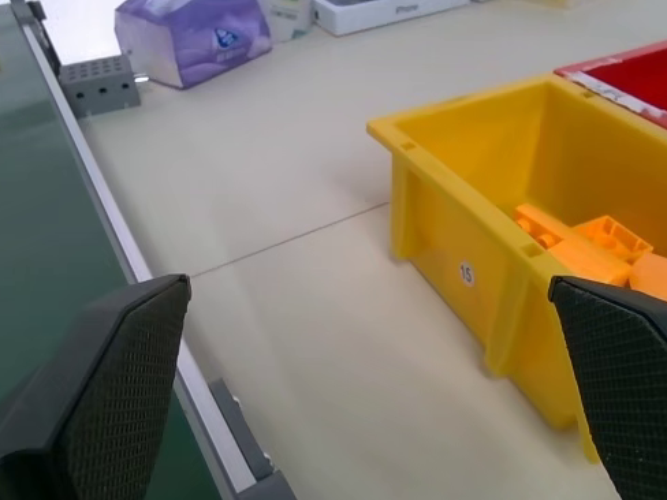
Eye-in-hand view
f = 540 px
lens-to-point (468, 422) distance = 9.0 inches
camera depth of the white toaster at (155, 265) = Not in view
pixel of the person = Not visible
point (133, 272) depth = 8.0 inches
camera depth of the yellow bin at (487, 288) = 9.4 inches
